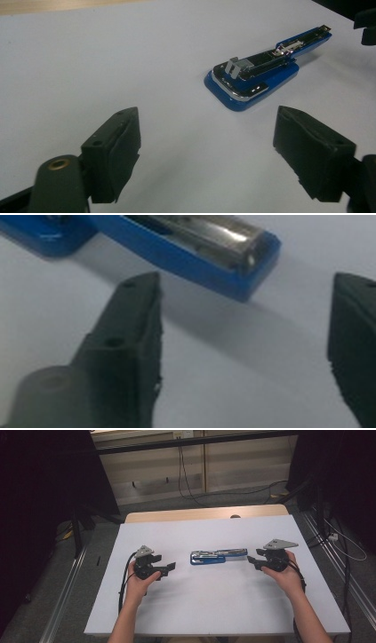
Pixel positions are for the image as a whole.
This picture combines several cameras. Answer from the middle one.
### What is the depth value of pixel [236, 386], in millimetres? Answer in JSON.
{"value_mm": 153}

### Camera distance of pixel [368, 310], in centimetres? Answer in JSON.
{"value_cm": 8}

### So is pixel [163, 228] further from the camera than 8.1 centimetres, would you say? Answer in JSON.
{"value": true}

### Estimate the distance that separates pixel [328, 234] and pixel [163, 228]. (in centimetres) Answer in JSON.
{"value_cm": 8}

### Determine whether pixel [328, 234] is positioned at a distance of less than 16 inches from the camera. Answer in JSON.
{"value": true}

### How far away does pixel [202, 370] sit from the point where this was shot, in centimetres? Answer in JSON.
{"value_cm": 16}

